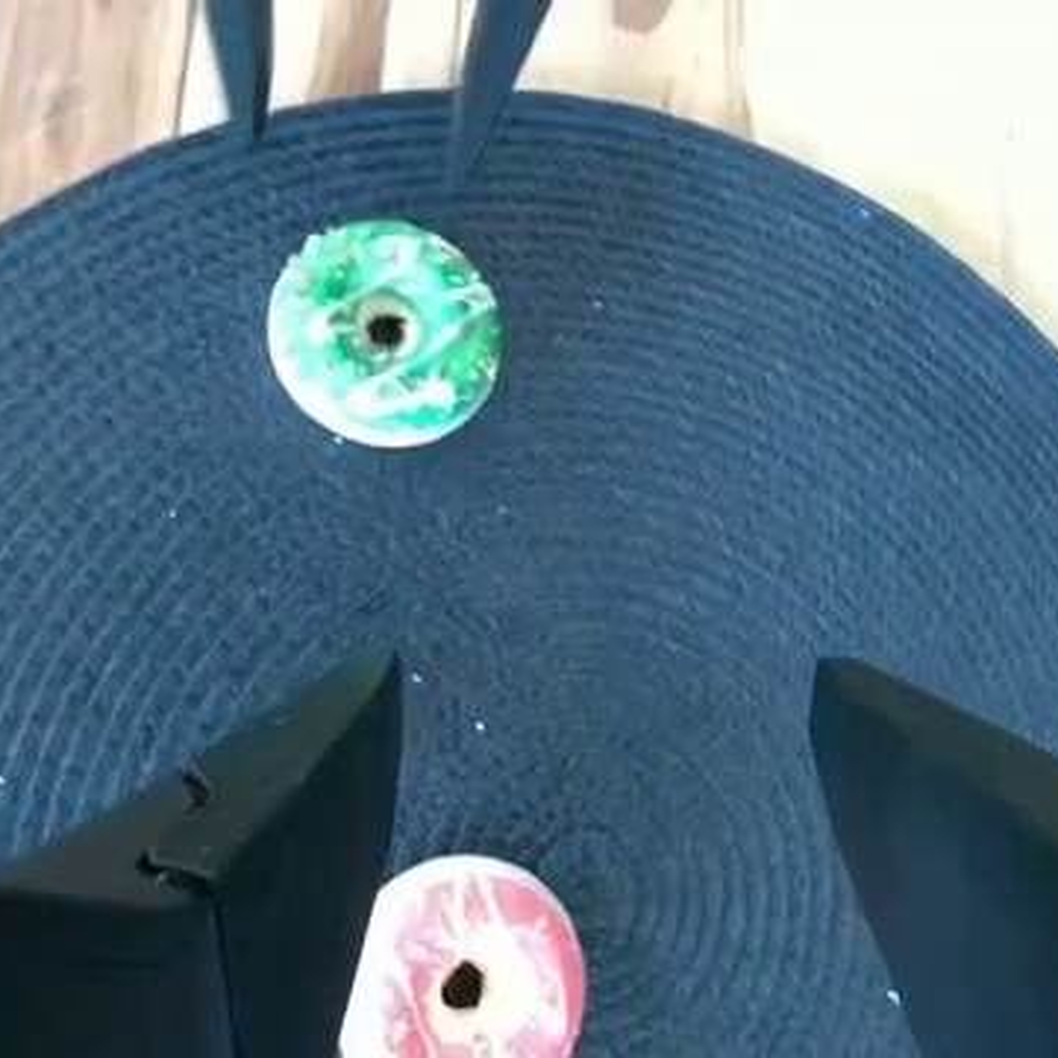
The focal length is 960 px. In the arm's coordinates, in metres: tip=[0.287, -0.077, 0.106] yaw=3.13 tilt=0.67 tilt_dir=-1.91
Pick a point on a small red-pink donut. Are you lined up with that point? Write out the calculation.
Small red-pink donut: pixel (471, 965)
Going straight down, the gripper lands at: (476, 753)
Gap right in the picture ≈ -0.004 m
Gap up in the picture ≈ -0.040 m
Picture right, in the arm's axes = (cos(yaw), sin(yaw)) = (cos(3.13), sin(3.13)) = (-1.000, 0.012)
Picture up, in the arm's axes = (-sin(yaw), cos(yaw)) = (-0.012, -1.000)
Move = gap right × picture right + gap up × picture up = -0.004 × (-1.000, 0.012) + (-0.040) × (-0.012, -1.000) = (0.004, 0.040) m
Goal = tip + move = (0.287, -0.077) + (0.004, 0.040) = (0.291, -0.037) m
Distance to move = √(0.004² + 0.040²) = 0.040 m
Lined up (within 0.02 m)? 0.040 ≥ 0.02, so no
